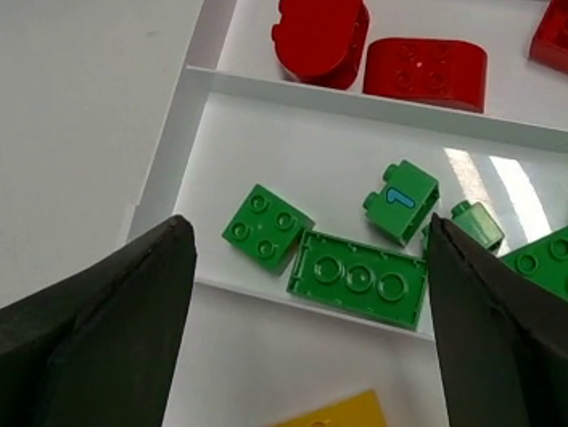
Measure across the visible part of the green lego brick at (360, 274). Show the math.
True span ≈ 3.2 cm
Edges: (350, 312), (368, 246)
Span in the image = √((368 − 350)² + (312 − 246)²) = 68 px
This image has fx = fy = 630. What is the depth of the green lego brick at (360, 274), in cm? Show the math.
Distance from the camera = focal length × true span ÷ span in the image = 630 × 3.2 ÷ 68 = 29.6 cm
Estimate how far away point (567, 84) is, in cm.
31.5
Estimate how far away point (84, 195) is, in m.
0.355
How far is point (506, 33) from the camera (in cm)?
32.8
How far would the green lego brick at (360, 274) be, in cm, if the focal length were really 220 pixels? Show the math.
Distance from the camera = focal length × true span ÷ span in the image = 220 × 3.2 ÷ 68 = 10.4 cm
